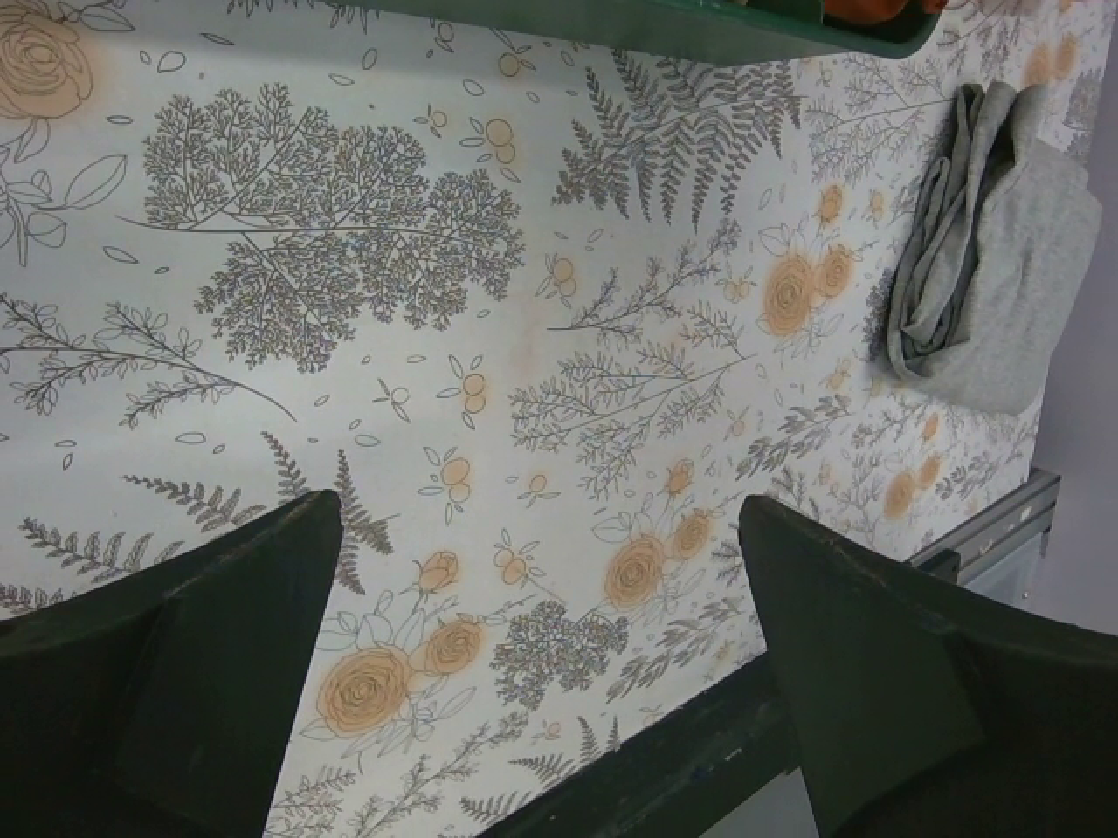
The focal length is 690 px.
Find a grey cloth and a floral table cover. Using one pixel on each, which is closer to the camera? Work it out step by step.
Grey cloth: at (996, 257), depth: about 42.7 cm
Floral table cover: at (537, 295), depth: about 28.3 cm
Compare the depths: 28.3 < 42.7
Closer to the camera: floral table cover
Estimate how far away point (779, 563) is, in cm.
12.5
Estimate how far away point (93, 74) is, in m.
0.184
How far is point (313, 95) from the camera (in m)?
0.217
